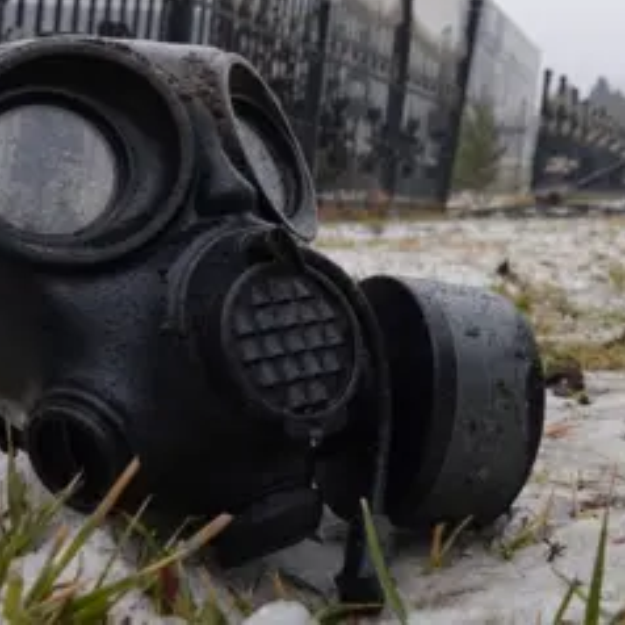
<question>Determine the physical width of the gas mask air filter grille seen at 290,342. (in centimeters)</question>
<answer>6.3cm</answer>
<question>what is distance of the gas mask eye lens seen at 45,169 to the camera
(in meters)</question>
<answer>0.716m</answer>
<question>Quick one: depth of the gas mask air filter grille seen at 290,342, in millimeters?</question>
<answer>693mm</answer>
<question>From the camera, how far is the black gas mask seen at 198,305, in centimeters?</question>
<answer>69.0cm</answer>
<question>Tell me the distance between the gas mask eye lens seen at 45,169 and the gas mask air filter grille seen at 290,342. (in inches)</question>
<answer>4.7in</answer>
